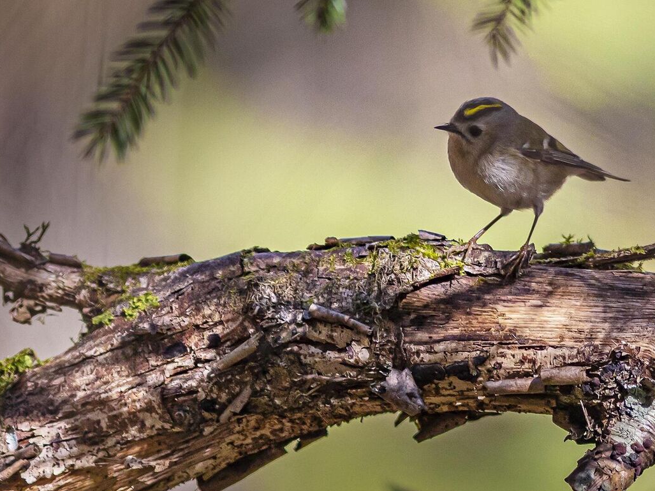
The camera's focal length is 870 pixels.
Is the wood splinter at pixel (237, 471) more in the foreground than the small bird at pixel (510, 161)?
Yes
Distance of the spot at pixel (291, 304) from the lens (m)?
Approx. 0.325 m
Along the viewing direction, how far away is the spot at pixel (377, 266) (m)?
Approx. 0.328 m
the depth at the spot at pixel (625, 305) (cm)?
Approx. 30.8 cm
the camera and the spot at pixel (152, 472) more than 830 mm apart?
No
